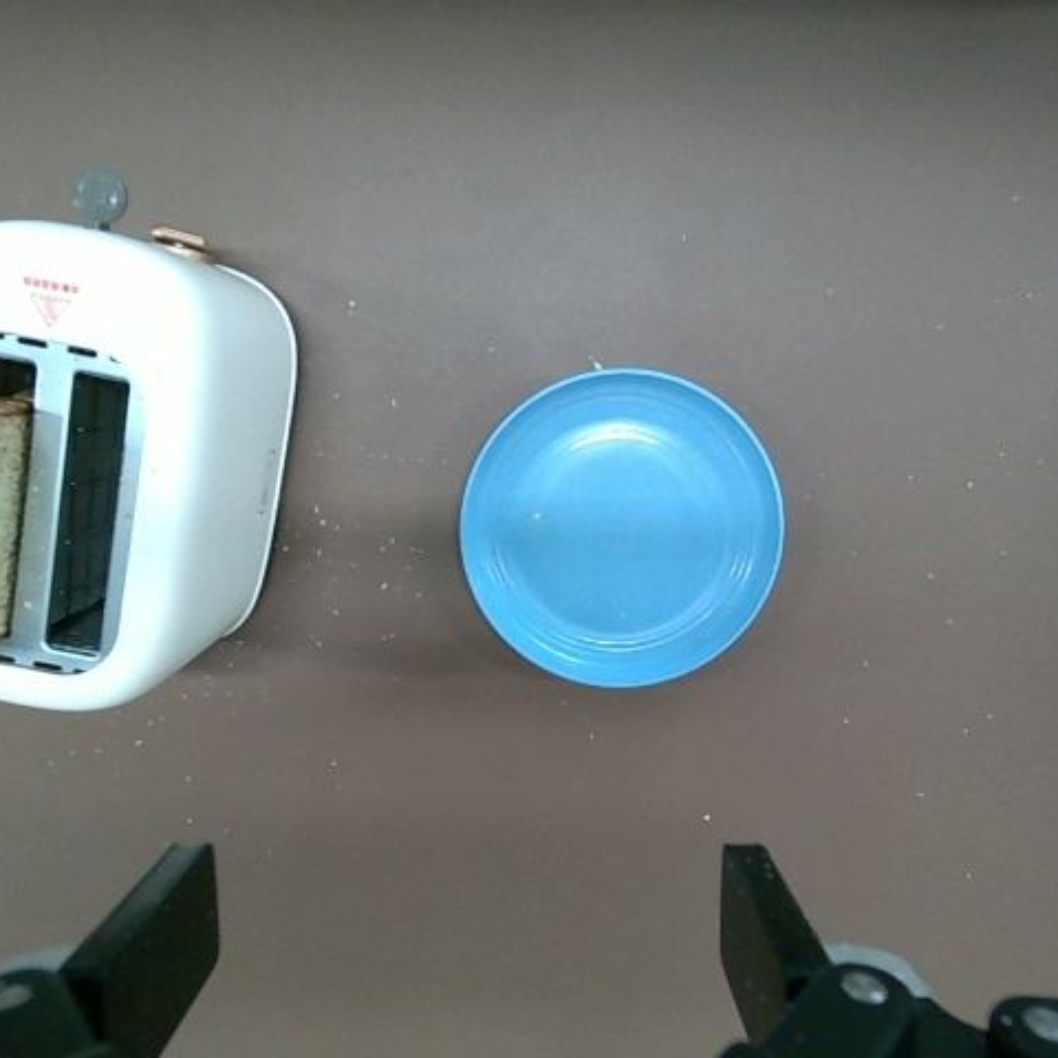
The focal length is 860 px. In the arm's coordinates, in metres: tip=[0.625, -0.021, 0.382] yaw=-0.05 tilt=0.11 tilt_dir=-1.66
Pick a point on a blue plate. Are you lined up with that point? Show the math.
Blue plate: at (622, 525)
Where the gripper would land: (511, 518)
Gap right in the image ≈ 0.069 m
Gap up in the image ≈ -0.008 m
Image right, in the arm's axes = (cos(yaw), sin(yaw)) = (cos(-0.05), sin(-0.05)) = (0.999, -0.050)
Image up, in the arm's axes = (-sin(yaw), cos(yaw)) = (0.050, 0.999)
Move = gap right × image right + gap up × image up = 0.069 × (0.999, -0.050) + (-0.008) × (0.050, 0.999) = (0.069, -0.011) m
Target = tip + move = (0.625, -0.021) + (0.069, -0.011) = (0.694, -0.032) m
Length of the move = √(0.069² + (-0.011)²) = 0.070 m
Lined up (within 0.02 m)? 0.070 ≥ 0.02, so no
